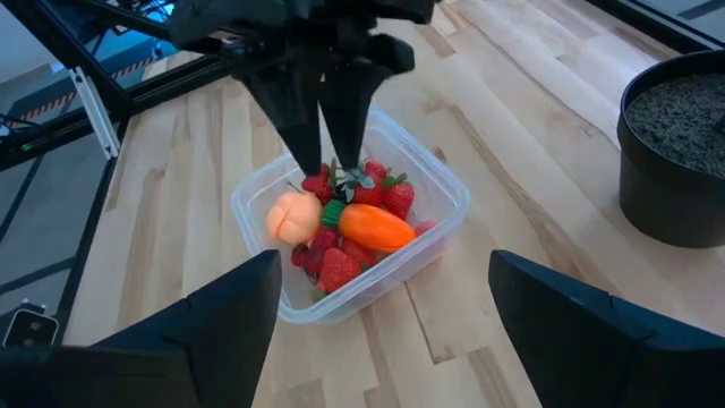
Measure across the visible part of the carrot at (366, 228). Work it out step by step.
True span ≈ 3.4 cm
Opposite edges: (360, 243), (376, 208)
Apparent span = √((376 − 360)² + (243 − 208)²) = 38 px
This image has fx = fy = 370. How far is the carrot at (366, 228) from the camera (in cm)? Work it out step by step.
Depth = focal length × true span ÷ apparent span = 370 × 3.4 ÷ 38 = 33.1 cm
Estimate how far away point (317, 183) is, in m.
0.35
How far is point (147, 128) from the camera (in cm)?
61.1
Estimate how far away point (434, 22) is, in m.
0.56
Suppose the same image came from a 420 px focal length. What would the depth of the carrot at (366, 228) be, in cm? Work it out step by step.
Depth = focal length × true span ÷ apparent span = 420 × 3.4 ÷ 38 = 37.6 cm
